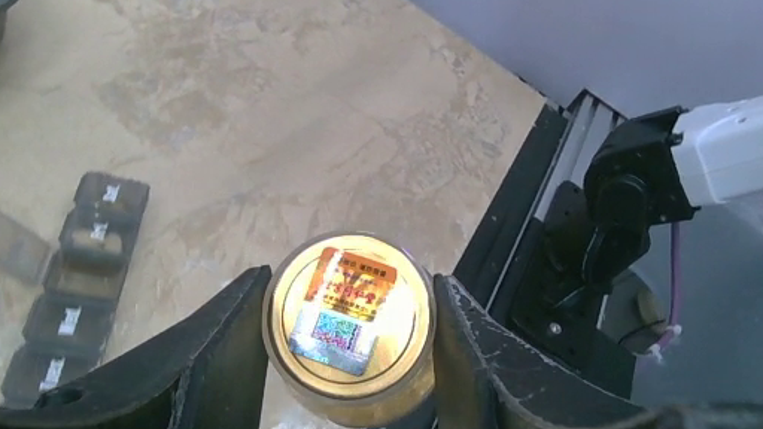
[request] What does the gold lid measure across, in cm? Leave out the unit.
[reply] 3.8
[request] i need the depth for the gold lid
[cm] Leave out the unit.
[reply] 13.0
